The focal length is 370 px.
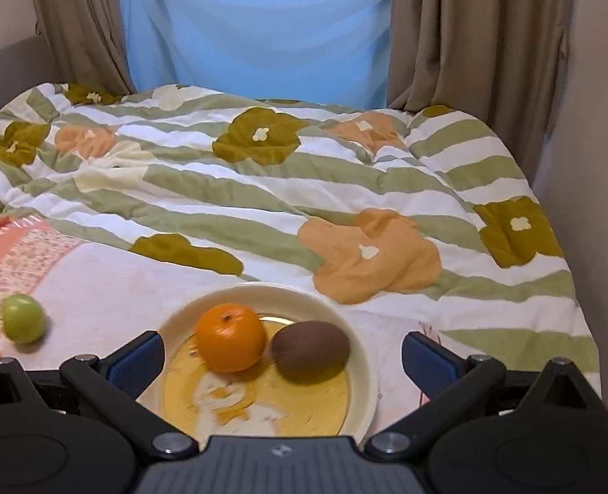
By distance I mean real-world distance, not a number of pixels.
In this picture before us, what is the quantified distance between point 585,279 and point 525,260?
39.2 cm

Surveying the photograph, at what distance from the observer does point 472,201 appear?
854 millimetres

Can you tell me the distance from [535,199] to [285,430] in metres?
0.858

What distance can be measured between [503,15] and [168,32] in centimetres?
130.9

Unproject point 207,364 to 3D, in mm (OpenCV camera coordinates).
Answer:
(-81, 100, 299)

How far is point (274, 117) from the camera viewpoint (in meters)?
0.997

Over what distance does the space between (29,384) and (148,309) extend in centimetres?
31.8

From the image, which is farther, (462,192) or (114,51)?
(114,51)

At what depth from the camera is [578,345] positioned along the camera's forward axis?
0.485 metres

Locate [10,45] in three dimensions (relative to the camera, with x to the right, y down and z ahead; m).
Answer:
(-1.199, -0.847, 1.007)

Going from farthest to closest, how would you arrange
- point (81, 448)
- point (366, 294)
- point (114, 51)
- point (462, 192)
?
point (114, 51) → point (462, 192) → point (366, 294) → point (81, 448)

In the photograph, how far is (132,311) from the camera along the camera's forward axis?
360mm

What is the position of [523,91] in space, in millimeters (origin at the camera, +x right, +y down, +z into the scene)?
(782, -543, 1065)

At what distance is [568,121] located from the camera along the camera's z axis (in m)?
0.950

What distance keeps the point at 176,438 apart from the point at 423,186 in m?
0.813

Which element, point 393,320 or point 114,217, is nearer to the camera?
point 393,320

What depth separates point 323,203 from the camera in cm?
79.4

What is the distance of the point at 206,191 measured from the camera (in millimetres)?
829

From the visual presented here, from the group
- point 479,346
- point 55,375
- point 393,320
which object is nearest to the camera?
point 55,375

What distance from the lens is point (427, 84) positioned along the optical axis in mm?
1044

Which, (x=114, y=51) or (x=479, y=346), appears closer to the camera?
(x=479, y=346)

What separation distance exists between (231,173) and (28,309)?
2.063ft

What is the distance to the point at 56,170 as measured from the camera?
92.8 cm
